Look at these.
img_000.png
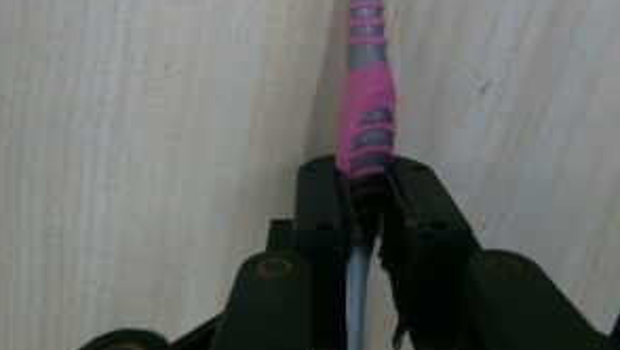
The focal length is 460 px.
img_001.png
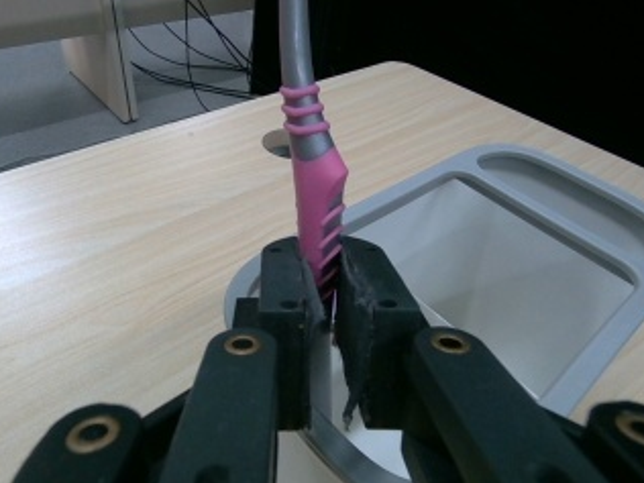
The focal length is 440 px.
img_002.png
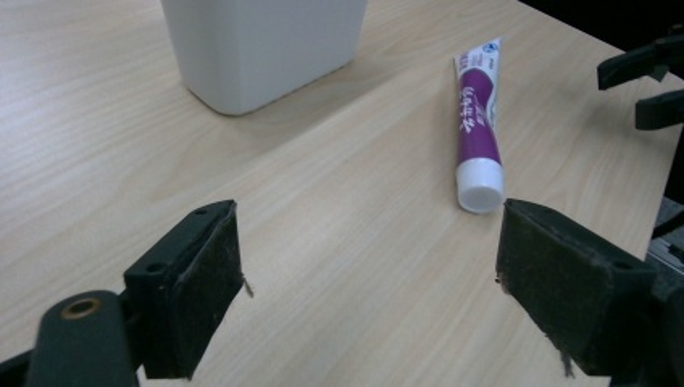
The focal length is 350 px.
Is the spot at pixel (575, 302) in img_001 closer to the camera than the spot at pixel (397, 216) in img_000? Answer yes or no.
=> no
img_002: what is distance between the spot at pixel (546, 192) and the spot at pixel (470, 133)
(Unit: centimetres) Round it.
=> 8 centimetres
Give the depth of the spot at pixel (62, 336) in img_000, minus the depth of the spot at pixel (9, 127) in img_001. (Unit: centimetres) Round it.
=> -124 centimetres
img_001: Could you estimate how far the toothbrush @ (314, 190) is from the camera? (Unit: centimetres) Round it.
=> 9 centimetres
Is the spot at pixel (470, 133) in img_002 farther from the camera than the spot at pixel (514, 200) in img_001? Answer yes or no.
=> yes
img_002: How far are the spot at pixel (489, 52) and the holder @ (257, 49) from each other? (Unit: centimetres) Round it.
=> 22 centimetres
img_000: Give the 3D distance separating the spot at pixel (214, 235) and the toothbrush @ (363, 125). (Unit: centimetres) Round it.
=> 5 centimetres
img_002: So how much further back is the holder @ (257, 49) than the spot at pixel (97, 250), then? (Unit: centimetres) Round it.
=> 4 centimetres
